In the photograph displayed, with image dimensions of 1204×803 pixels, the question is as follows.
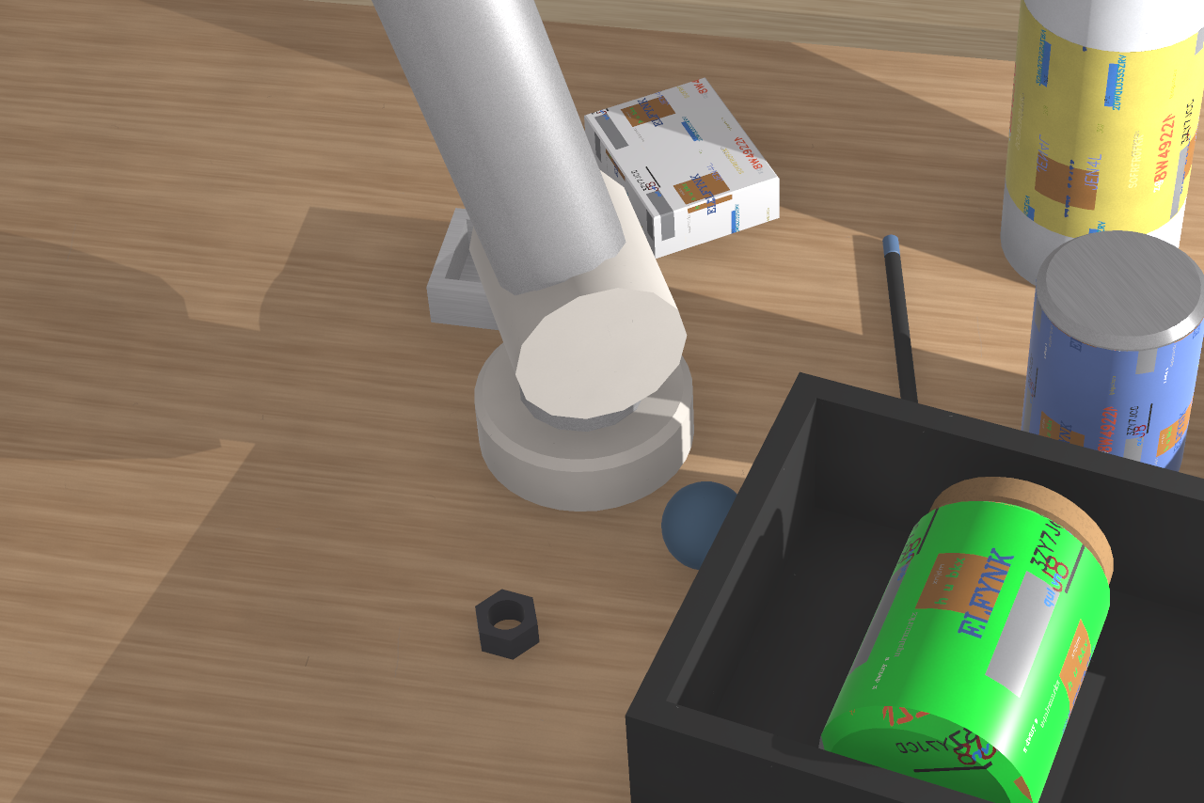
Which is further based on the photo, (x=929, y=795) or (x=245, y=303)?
(x=245, y=303)

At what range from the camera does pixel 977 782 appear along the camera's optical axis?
1001 millimetres

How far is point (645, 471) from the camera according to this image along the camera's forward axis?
118.0 cm

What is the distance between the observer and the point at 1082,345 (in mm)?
1107

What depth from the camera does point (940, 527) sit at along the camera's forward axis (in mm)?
1069

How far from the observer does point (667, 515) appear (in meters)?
1.149

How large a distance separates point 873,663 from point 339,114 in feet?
1.688

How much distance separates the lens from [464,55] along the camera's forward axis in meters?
1.008

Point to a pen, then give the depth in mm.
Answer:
(899, 319), 1258 mm

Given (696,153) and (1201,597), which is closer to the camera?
(1201,597)

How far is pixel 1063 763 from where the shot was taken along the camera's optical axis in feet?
3.545

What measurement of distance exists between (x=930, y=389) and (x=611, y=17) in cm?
145.4

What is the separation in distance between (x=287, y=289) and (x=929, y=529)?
389mm

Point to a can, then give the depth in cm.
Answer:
(1116, 346), 110.1 cm

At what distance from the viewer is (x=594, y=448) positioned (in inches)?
46.12

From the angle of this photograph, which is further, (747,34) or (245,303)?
(747,34)

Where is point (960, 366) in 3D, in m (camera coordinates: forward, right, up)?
(1.245, 0.172, 0.017)

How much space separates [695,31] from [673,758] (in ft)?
5.460

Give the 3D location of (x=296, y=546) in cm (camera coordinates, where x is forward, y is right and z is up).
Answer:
(118.6, -13.9, -6.6)
